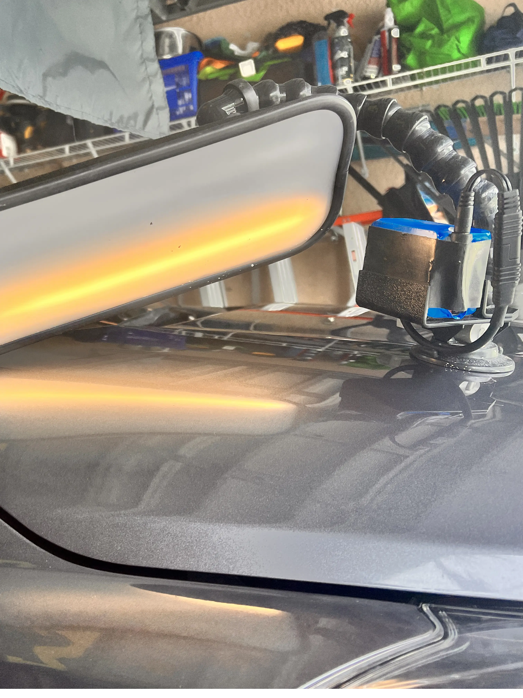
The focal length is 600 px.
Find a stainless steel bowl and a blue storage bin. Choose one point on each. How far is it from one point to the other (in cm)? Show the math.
Stainless steel bowl: pixel (175, 42), depth ≈ 204.6 cm
Blue storage bin: pixel (181, 84), depth ≈ 201.4 cm
Difference in the image plane ≈ 16.0 cm
Depth difference = 204.6 - 201.4 = 3.2 cm
Straight-line distance = √(difference in the image plane² + depth difference²) = √(16.0² + 3.2²) = 16.3 cm
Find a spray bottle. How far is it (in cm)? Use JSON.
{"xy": [342, 47], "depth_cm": 185.3}
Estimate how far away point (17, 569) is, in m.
0.572
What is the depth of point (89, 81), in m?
1.715
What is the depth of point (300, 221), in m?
0.718
